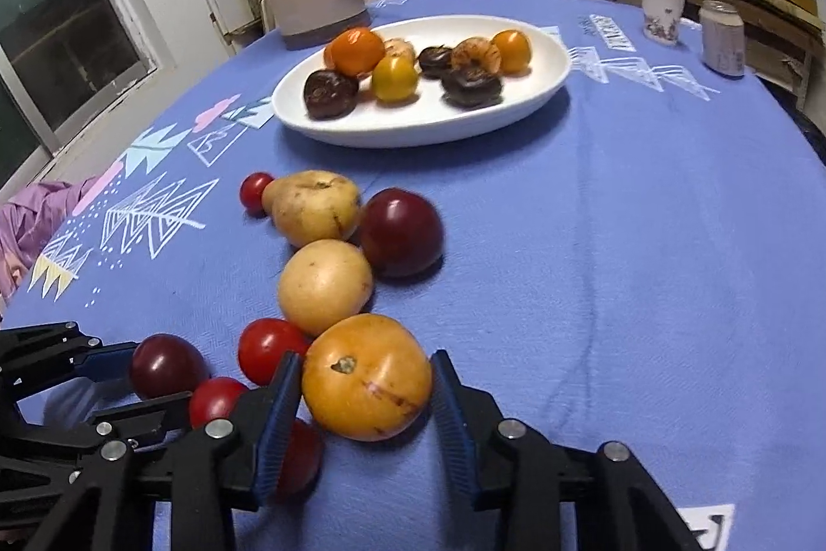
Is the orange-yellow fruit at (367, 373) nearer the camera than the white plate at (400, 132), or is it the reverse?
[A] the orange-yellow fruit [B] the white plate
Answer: A
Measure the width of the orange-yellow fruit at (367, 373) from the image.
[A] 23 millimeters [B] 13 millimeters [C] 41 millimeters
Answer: C
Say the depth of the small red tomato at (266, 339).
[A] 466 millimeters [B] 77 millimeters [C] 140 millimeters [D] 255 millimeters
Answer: C
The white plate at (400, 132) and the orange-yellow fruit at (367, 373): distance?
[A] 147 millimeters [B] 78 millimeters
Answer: A
